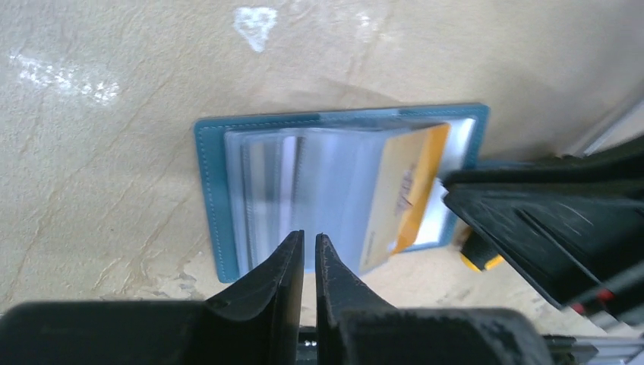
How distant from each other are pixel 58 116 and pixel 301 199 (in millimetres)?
111

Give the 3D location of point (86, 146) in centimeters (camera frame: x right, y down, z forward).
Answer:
(-10.1, -1.6, 13.5)

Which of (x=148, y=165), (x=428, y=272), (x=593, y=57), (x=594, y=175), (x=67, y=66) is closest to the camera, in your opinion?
(x=67, y=66)

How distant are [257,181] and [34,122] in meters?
0.09

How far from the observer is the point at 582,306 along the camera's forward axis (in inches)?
6.51

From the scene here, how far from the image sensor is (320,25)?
0.455 feet

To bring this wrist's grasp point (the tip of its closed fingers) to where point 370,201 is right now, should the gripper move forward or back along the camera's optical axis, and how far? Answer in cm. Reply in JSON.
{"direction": "forward", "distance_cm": 4.0}

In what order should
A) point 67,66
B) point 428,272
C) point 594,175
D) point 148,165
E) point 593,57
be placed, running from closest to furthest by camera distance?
point 67,66, point 148,165, point 594,175, point 593,57, point 428,272

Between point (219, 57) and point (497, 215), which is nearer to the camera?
point (219, 57)

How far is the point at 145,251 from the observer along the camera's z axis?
0.17 m

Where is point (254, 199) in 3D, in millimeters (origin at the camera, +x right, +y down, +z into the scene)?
(-38, 7, 170)

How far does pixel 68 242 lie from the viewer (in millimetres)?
155

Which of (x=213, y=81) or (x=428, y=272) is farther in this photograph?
(x=428, y=272)

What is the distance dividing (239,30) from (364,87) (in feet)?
0.21

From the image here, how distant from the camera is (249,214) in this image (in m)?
0.17

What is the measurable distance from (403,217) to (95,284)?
17.8 centimetres

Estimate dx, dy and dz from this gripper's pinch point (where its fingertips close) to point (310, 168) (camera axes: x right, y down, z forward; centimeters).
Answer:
(-0.1, -3.3, 2.1)

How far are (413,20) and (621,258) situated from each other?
0.483ft

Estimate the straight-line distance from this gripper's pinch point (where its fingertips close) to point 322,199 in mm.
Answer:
38

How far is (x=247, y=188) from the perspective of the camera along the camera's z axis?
16.5 cm

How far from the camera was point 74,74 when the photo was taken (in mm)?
121

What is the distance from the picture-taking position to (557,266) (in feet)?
0.56

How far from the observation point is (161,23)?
121 millimetres

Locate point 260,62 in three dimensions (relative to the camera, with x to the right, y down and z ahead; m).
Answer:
(-0.029, -0.052, 0.139)

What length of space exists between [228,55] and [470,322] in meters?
0.13

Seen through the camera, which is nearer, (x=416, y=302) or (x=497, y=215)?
(x=497, y=215)

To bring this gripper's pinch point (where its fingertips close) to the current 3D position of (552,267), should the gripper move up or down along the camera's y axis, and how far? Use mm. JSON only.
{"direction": "down", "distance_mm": 19}
